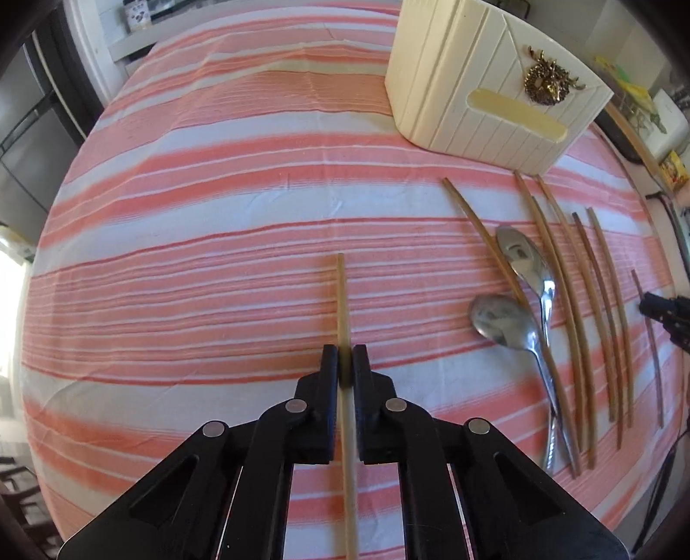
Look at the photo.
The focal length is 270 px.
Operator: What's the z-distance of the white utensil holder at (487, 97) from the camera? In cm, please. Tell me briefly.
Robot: The distance between the lens and the white utensil holder at (487, 97) is 12.5 centimeters.
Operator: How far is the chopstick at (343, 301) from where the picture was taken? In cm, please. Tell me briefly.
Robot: The chopstick at (343, 301) lies at roughly 12.9 centimeters from the camera.
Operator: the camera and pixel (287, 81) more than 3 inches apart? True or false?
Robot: True
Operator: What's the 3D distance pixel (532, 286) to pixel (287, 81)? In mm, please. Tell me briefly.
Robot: A string stretched from pixel (532, 286) to pixel (287, 81) would measure 261 millimeters.
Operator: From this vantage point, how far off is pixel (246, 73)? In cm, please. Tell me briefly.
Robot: From the lens, pixel (246, 73) is about 20.1 centimeters away.
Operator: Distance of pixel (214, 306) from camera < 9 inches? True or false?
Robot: True
